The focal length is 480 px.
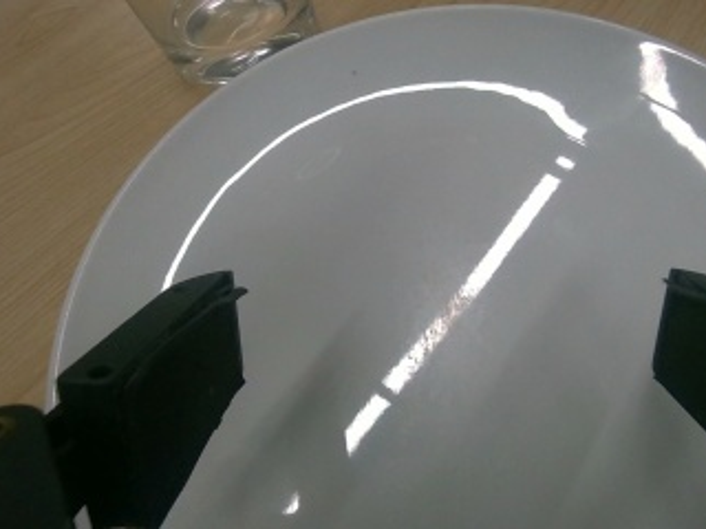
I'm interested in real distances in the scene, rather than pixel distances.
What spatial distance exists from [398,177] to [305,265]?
0.135 feet

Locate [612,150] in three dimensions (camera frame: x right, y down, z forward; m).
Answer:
(0.079, -0.035, 0.140)

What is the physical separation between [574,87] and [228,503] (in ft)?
0.51

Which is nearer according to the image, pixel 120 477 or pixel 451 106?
pixel 120 477

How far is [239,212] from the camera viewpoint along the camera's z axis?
15.4 cm

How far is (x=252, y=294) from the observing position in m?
0.14

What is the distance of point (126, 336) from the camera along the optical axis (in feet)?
0.24

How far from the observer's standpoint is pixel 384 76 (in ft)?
0.54

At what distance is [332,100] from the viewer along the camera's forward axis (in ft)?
0.54

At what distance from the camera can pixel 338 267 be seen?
0.14 m

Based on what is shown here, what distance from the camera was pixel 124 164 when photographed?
0.19 meters

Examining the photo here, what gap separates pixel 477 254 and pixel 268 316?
63mm

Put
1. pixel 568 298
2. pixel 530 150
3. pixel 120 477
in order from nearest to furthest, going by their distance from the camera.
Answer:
pixel 120 477, pixel 568 298, pixel 530 150

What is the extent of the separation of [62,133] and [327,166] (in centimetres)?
12.0

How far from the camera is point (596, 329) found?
0.12 meters

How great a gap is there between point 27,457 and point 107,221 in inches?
3.94

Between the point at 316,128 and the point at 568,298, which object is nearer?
the point at 568,298

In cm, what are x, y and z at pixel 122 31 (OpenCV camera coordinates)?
(-10.6, -10.7, 23.0)

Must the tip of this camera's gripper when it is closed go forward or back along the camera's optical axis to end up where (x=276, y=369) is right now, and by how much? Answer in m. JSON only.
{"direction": "forward", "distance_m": 0.019}

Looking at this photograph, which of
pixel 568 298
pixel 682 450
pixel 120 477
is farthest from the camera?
pixel 568 298

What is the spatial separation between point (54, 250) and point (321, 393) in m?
0.11

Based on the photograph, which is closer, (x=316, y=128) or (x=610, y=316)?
(x=610, y=316)

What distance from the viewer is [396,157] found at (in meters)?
0.16

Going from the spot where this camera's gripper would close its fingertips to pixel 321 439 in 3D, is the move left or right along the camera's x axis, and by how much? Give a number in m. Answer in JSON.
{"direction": "left", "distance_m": 0.028}

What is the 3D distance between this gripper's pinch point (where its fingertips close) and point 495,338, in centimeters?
2.6

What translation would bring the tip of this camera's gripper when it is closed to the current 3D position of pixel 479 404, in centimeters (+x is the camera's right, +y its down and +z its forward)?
(1.2, 2.8, 0.6)

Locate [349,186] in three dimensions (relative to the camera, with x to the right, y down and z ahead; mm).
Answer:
(-1, -25, 155)
